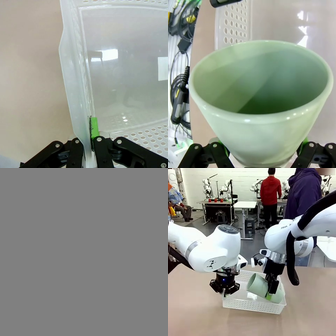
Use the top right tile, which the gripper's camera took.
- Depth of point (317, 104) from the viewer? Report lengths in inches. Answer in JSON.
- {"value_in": 2.1}
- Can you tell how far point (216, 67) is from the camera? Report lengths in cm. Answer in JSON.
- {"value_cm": 10.4}
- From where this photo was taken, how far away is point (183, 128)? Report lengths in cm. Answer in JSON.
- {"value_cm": 51.0}
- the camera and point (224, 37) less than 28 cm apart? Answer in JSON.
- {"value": true}
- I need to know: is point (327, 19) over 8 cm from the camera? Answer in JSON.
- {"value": true}
